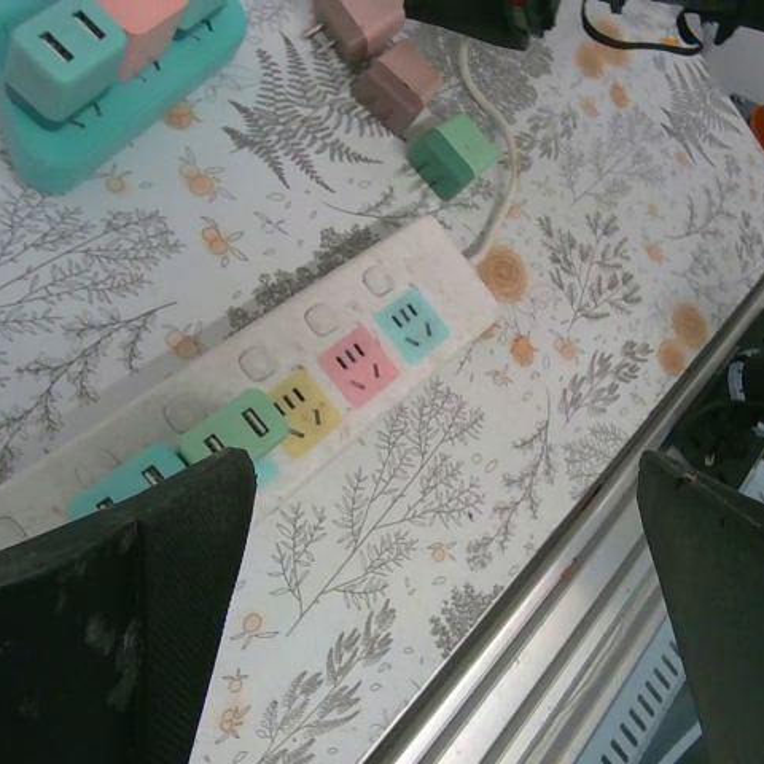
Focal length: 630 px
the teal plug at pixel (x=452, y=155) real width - 4.9 cm
